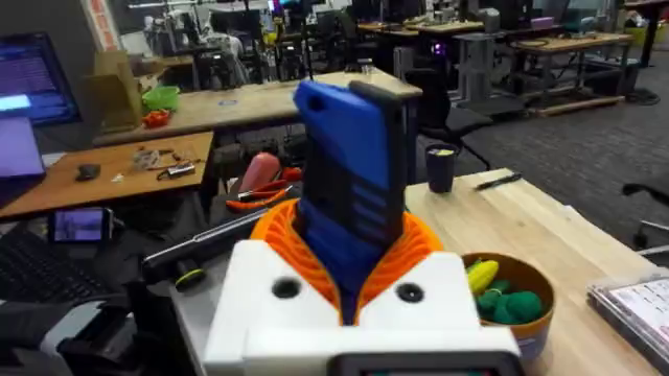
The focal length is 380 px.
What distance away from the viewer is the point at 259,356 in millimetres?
70

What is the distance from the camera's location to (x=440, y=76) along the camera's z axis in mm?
2177

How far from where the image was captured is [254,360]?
2.77 inches

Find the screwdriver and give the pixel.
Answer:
(350, 179)
